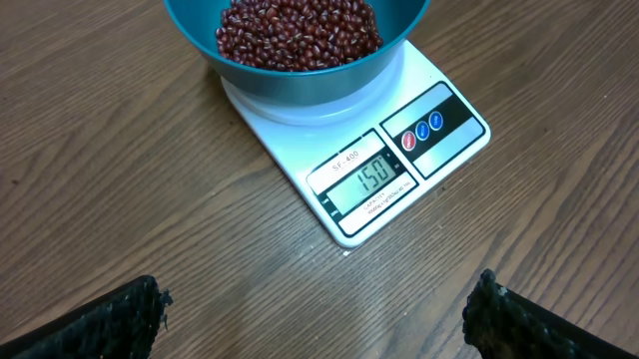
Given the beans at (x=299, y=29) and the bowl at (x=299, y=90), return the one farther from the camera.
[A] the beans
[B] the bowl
[A]
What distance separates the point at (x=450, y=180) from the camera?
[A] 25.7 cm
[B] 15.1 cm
[A]
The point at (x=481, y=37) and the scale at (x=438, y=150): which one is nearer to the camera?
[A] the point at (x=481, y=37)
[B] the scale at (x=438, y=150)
[B]
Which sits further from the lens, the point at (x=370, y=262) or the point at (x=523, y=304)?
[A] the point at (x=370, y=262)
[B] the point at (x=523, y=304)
[A]
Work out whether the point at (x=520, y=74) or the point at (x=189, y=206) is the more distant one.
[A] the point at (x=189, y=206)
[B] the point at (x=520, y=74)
[B]
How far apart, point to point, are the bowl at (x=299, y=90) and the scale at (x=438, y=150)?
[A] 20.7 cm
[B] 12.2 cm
[B]
